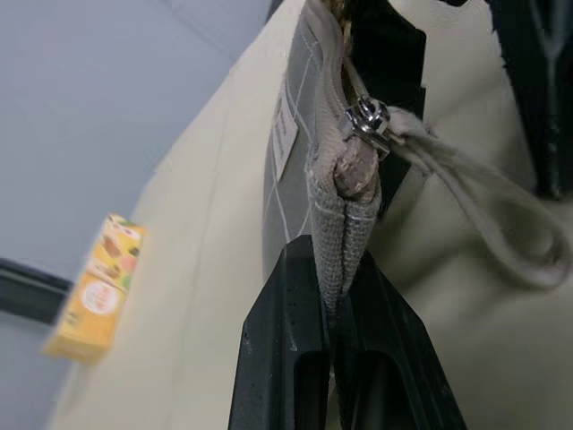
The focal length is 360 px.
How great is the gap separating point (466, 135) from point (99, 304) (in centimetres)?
45.9

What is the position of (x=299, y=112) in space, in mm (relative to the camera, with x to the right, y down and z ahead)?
(5, -36, 123)

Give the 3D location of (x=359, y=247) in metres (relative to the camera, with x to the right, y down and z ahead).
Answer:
(0.013, 0.006, 0.065)

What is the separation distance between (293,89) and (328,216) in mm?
81

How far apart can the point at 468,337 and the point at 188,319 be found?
0.731ft

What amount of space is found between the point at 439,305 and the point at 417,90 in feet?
0.239

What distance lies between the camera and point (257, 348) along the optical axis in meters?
0.061

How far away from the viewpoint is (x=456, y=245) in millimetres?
118

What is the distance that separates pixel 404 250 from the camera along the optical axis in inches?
5.32

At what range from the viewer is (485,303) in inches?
3.99

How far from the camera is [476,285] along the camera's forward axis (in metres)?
0.106

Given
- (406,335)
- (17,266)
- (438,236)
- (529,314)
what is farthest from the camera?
(17,266)

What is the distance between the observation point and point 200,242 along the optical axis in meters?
0.338

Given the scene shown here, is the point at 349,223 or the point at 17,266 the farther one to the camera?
the point at 17,266

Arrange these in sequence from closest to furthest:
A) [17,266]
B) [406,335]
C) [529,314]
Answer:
[406,335]
[529,314]
[17,266]

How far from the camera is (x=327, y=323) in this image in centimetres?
6.4

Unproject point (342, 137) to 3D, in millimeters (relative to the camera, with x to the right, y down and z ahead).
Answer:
(11, -15, 68)

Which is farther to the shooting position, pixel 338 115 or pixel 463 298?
pixel 463 298

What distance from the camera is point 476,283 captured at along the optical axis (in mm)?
106

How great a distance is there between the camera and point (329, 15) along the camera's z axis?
0.107 meters

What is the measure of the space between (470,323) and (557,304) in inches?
0.88

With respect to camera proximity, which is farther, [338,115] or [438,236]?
[438,236]

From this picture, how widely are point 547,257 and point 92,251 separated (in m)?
0.523
